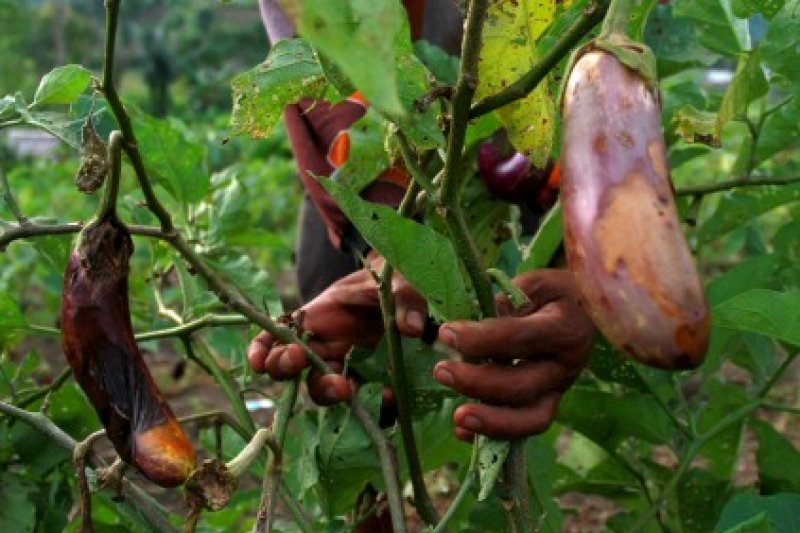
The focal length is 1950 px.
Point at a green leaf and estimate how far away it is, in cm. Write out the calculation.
Pixel: (409, 251)
Edges: (321, 179), (471, 309)
Span in pixels = sqrt((471 - 321)^2 + (309 - 179)^2) = 198 px
Actual span ≈ 13.0 cm
Depth = focal length * actual span / span in pixels = 1950 * 13.0 / 198 = 128.0 cm
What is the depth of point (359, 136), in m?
1.493
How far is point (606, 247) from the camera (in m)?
1.010
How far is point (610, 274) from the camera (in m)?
1.003
